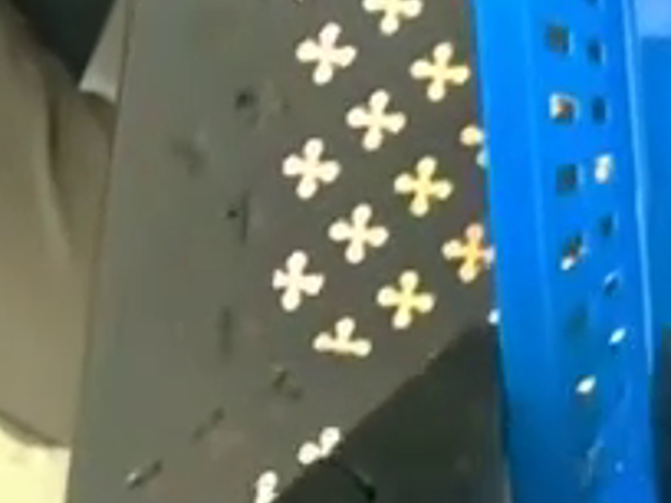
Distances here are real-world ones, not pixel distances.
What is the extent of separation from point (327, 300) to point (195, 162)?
2.7cm

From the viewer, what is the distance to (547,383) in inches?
3.48

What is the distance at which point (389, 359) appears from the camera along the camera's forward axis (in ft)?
0.510

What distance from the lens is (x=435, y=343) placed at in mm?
154

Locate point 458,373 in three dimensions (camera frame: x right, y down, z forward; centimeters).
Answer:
(1.1, 1.0, 9.1)

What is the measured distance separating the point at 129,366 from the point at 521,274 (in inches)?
3.48

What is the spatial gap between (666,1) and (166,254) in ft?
0.260

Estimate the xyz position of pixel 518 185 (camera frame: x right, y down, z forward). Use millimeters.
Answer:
(16, -6, 88)

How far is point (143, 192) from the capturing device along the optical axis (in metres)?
0.160

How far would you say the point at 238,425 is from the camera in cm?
16.1

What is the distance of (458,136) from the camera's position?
150 mm

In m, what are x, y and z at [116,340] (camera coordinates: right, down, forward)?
(-0.031, 0.013, 0.163)

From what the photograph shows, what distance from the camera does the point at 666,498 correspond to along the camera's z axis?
0.095 metres

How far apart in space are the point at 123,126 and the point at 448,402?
8.9 cm

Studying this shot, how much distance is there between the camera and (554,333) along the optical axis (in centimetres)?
9.0

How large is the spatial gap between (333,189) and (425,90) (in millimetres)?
19

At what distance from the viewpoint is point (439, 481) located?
0.072 m
